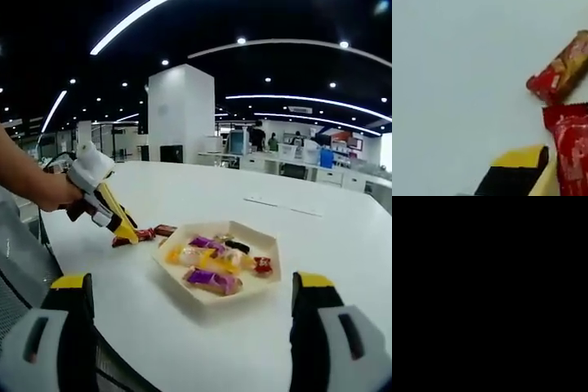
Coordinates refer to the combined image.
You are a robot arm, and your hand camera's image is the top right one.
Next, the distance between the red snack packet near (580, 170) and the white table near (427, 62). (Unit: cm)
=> 21.0 centimetres
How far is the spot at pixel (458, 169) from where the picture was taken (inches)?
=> 6.6 inches
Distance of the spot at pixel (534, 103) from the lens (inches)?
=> 6.8 inches
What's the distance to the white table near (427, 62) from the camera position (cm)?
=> 25.5 centimetres
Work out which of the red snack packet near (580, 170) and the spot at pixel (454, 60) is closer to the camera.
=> the red snack packet near (580, 170)
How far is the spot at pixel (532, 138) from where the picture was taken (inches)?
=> 6.2 inches
